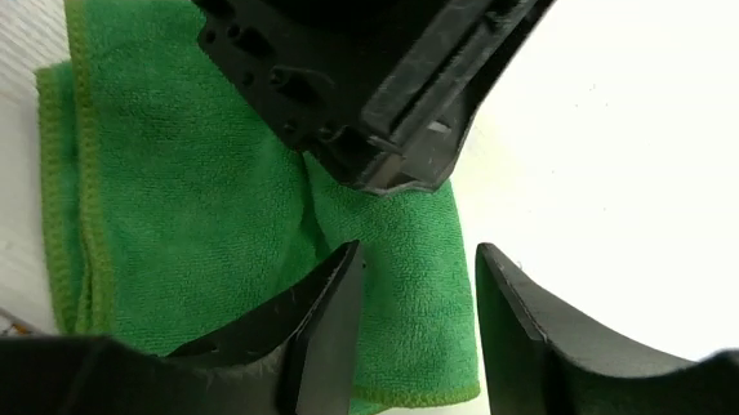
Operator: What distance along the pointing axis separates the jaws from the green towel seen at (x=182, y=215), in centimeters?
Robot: 2.7 centimeters in the pointing direction.
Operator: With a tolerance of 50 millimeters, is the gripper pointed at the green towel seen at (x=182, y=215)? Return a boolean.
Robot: false
